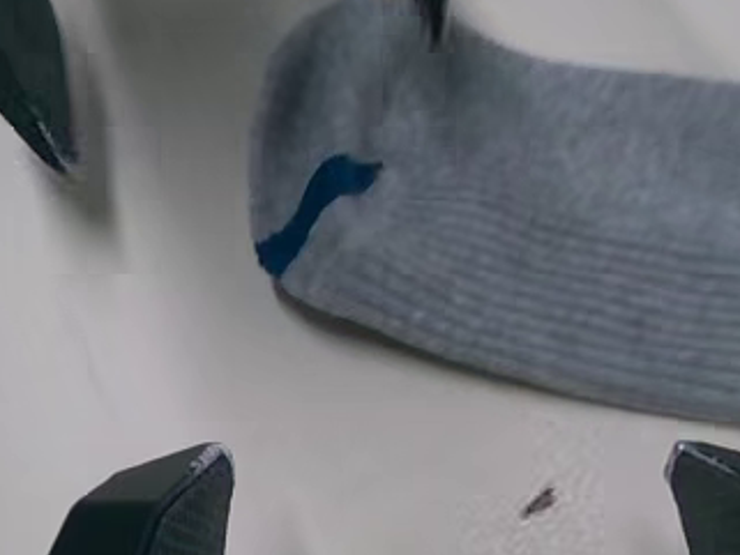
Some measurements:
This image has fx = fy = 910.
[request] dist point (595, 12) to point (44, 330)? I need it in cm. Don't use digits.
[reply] fourteen centimetres
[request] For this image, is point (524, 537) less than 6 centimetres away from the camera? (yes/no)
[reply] no
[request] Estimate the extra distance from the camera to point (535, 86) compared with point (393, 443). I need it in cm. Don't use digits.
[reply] five centimetres
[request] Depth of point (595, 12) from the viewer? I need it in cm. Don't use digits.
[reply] twenty-one centimetres
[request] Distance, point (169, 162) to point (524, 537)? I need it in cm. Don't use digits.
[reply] ten centimetres
